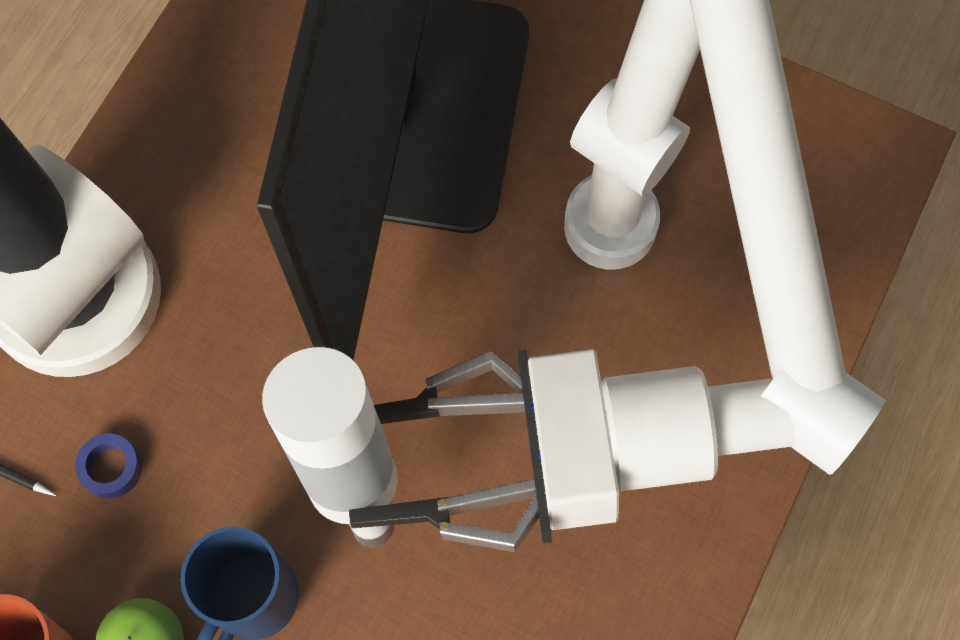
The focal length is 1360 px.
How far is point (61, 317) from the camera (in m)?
1.020
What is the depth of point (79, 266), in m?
1.009
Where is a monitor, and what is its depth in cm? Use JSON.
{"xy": [361, 135], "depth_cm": 89.7}
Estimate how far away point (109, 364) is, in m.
1.113
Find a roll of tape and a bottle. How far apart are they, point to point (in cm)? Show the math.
Roll of tape: pixel (93, 452), depth ≈ 108.4 cm
Bottle: pixel (332, 436), depth ≈ 77.1 cm
Gap across the image ≈ 22.7 cm
Depth gap = 108.4 - 77.1 = 31.3 cm
Total distance = √(gap across the image² + depth gap²) = √(22.7² + 31.3²) = 38.7 cm
